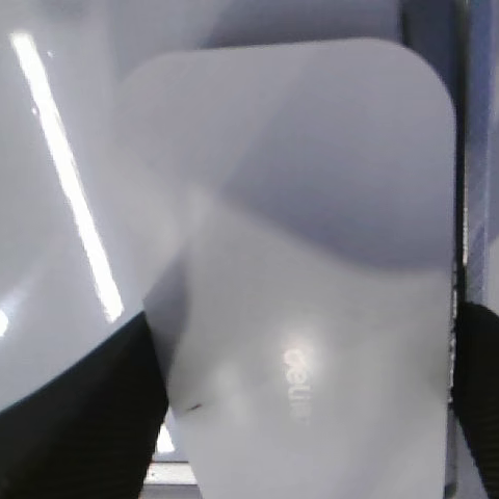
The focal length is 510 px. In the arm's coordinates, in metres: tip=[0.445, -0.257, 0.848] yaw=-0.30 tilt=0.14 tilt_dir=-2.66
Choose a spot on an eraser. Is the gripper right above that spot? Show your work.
Eraser: pixel (313, 261)
Where the gripper would land: (310, 337)
Error right in the picture ≈ 0.002 m
Error up in the picture ≈ 0.031 m
Picture right, in the arm's axes = (cos(yaw), sin(yaw)) = (cos(-0.30), sin(-0.30)) = (0.955, -0.296)
Picture up, in the arm's axes = (-sin(yaw), cos(yaw)) = (0.296, 0.955)
Move = error right × picture right + error up × picture up = 0.002 × (0.955, -0.296) + 0.031 × (0.296, 0.955) = (0.011, 0.029) m
Goal = tip + move = (0.445, -0.257) + (0.011, 0.029) = (0.456, -0.228) m
Distance to move = √(0.011² + 0.029²) = 0.031 m
Lined up (within 0.02 m)? 0.031 ≥ 0.02, so no
